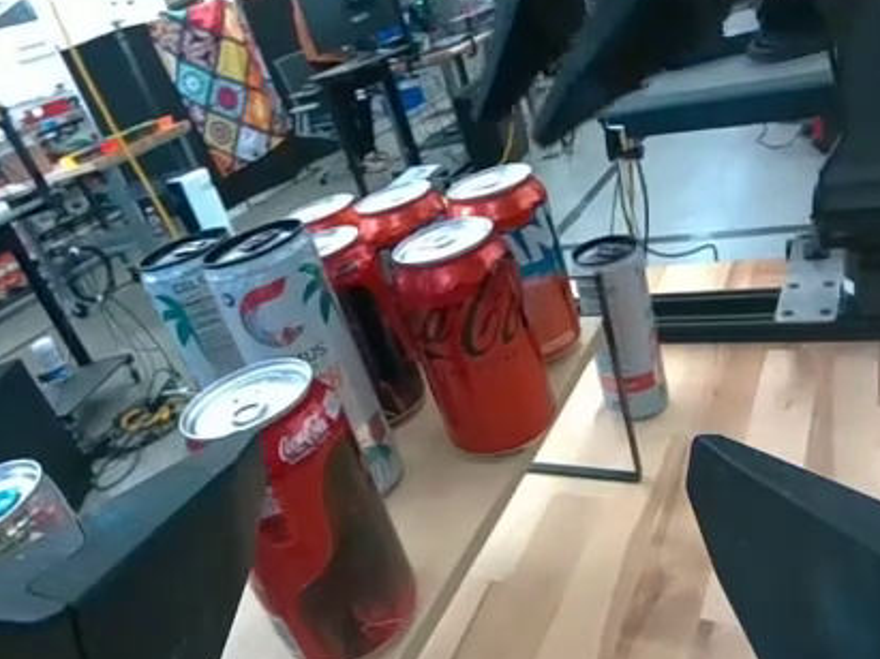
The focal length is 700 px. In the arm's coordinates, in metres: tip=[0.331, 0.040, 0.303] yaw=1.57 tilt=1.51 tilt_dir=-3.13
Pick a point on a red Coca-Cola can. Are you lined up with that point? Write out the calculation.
Red Coca-Cola can: at (459, 285)
Going straight down, the gripper lands: below the image
Error right in the image ≈ -0.003 m
Error up in the image ≈ 0.238 m
Image right, in the arm's axes = (cos(yaw), sin(yaw)) = (cos(1.57), sin(1.57)) = (0.001, 1.000)
Image up, in the arm's axes = (-sin(yaw), cos(yaw)) = (-1.000, 0.001)
Move = error right × image right + error up × image up = -0.003 × (0.001, 1.000) + 0.238 × (-1.000, 0.001) = (-0.238, -0.003) m
Goal = tip + move = (0.331, 0.040) + (-0.238, -0.003) = (0.093, 0.037) m
Length of the move = √((-0.238)² + (-0.003)²) = 0.238 m
Lined up (within 0.02 m)? 0.238 ≥ 0.02, so no
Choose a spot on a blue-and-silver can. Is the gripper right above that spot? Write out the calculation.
Blue-and-silver can: at (3, 510)
Going straight down, the gripper lands: below the image
Error right in the image ≈ -0.162 m
Error up in the image ≈ 0.091 m
Image right, in the arm's axes = (cos(yaw), sin(yaw)) = (cos(1.57), sin(1.57)) = (0.001, 1.000)
Image up, in the arm's axes = (-sin(yaw), cos(yaw)) = (-1.000, 0.001)
Move = error right × image right + error up × image up = -0.162 × (0.001, 1.000) + 0.091 × (-1.000, 0.001) = (-0.091, -0.162) m
Goal = tip + move = (0.331, 0.040) + (-0.091, -0.162) = (0.240, -0.122) m
Length of the move = √((-0.091)² + (-0.162)²) = 0.186 m
Lined up (within 0.02 m)? 0.186 ≥ 0.02, so no
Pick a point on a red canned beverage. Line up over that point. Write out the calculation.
Red canned beverage: at (335, 591)
Going straight down, the gripper lands: below the image
Error right in the image ≈ -0.078 m
Error up in the image ≈ 0.116 m
Image right, in the arm's axes = (cos(yaw), sin(yaw)) = (cos(1.57), sin(1.57)) = (0.001, 1.000)
Image up, in the arm's axes = (-sin(yaw), cos(yaw)) = (-1.000, 0.001)
Move = error right × image right + error up × image up = -0.078 × (0.001, 1.000) + 0.116 × (-1.000, 0.001) = (-0.116, -0.078) m
Goal = tip + move = (0.331, 0.040) + (-0.116, -0.078) = (0.215, -0.038) m
Length of the move = √((-0.116)² + (-0.078)²) = 0.140 m
Lined up to begin with (within 0.02 m)? 0.140 ≥ 0.02, so no
